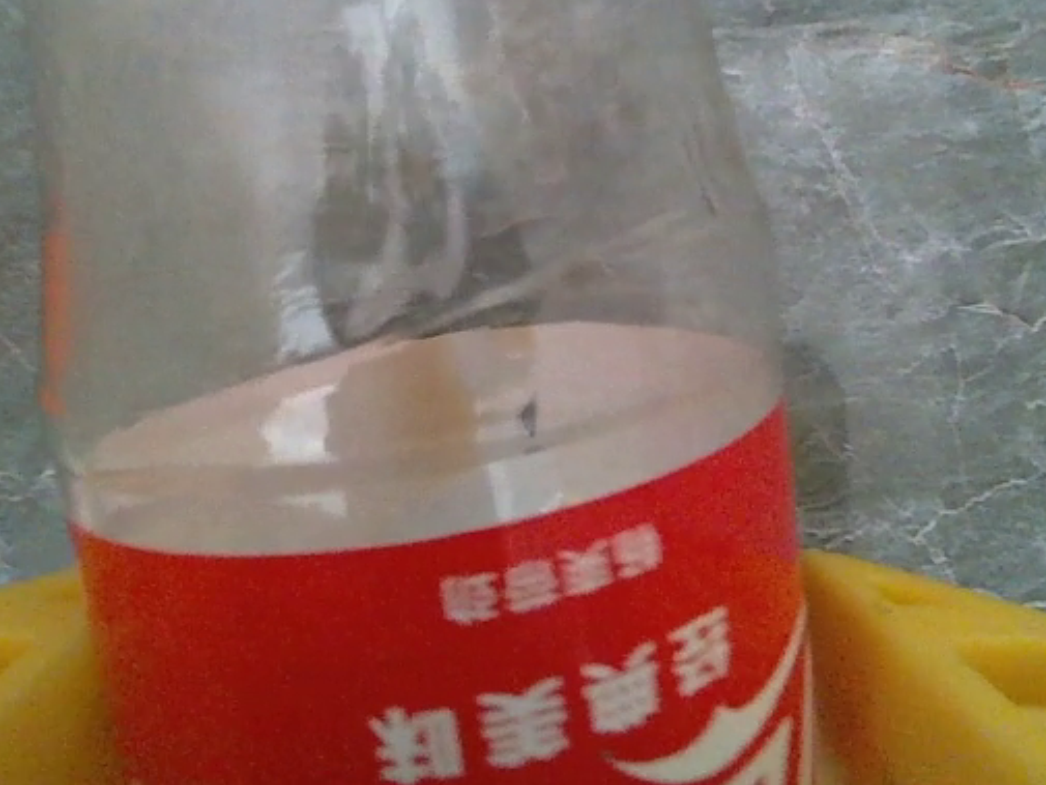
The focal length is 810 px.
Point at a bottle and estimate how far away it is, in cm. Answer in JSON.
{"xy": [413, 404], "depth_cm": 5.9}
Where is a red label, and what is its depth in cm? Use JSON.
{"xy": [612, 641], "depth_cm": 5.8}
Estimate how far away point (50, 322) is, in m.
0.110
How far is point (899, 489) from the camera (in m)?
0.106
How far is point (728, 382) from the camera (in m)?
0.068
